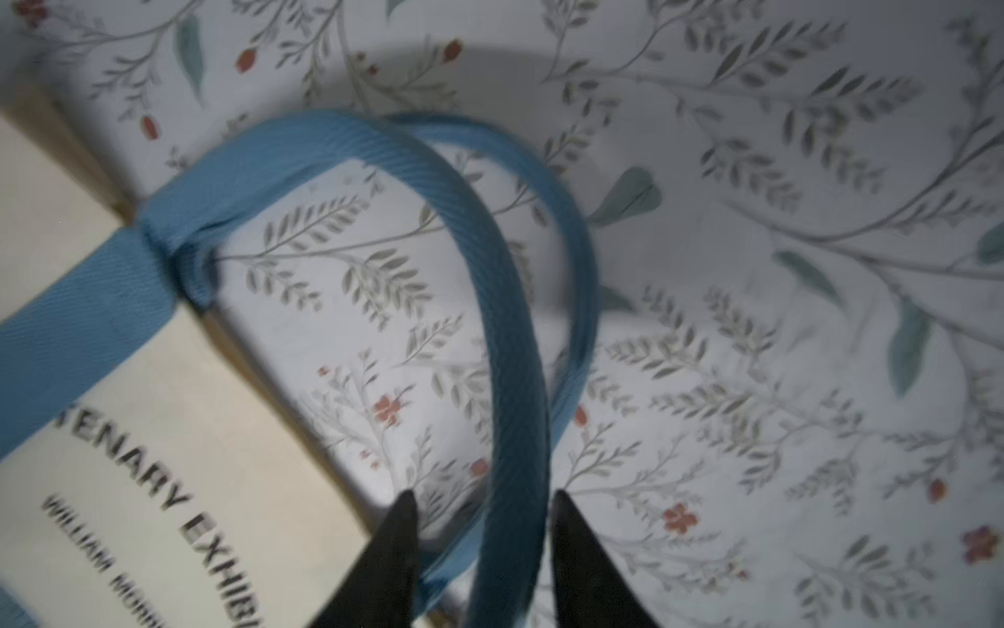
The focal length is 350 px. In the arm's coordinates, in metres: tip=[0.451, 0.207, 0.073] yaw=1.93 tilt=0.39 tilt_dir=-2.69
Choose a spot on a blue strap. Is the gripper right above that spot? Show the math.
Blue strap: pixel (249, 173)
Where the gripper would land: (488, 508)
Gap right in the image ≈ -0.091 m
Gap up in the image ≈ 0.094 m
Image right, in the arm's axes = (cos(yaw), sin(yaw)) = (cos(1.93), sin(1.93)) = (-0.352, 0.936)
Image up, in the arm's axes = (-sin(yaw), cos(yaw)) = (-0.936, -0.352)
Move = gap right × image right + gap up × image up = -0.091 × (-0.352, 0.936) + 0.094 × (-0.936, -0.352) = (-0.056, -0.118) m
Target = tip + move = (0.451, 0.207) + (-0.056, -0.118) = (0.395, 0.089) m
Length of the move = √((-0.056)² + (-0.118)²) = 0.131 m
Lined up (within 0.02 m)? 0.131 ≥ 0.02, so no
